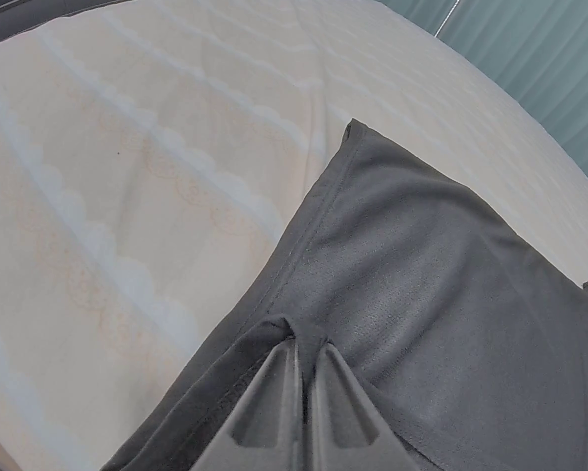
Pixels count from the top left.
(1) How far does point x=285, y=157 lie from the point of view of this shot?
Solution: 18.0 centimeters
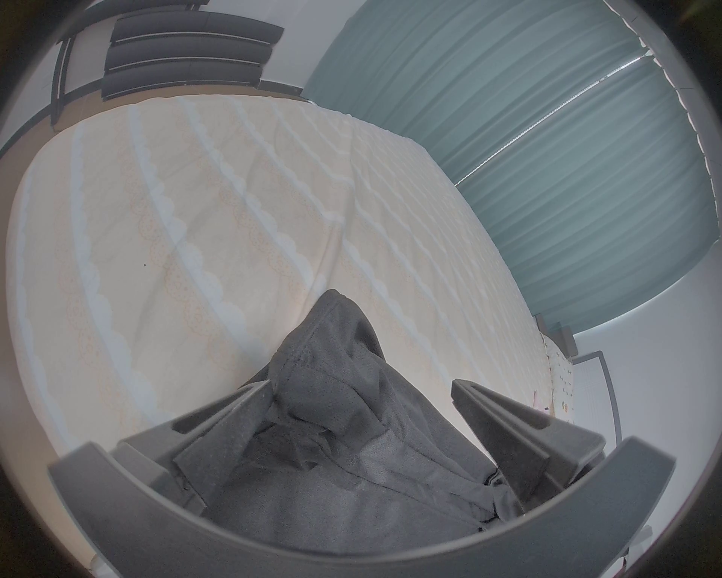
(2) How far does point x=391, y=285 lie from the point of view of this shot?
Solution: 24.3 centimeters
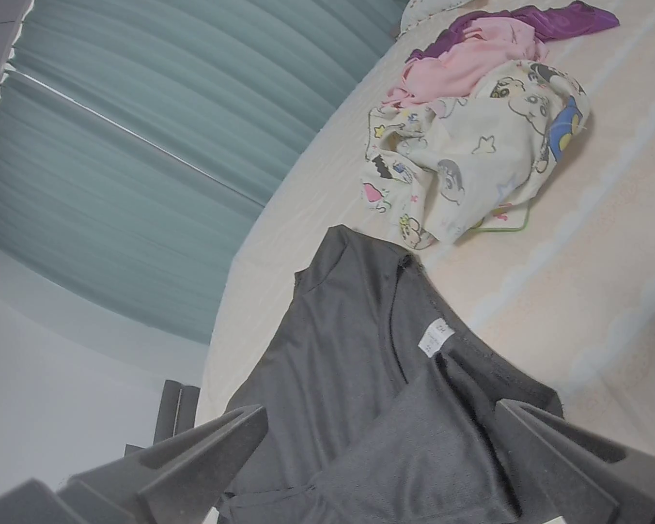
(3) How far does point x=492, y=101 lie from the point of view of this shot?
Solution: 14.5 centimeters
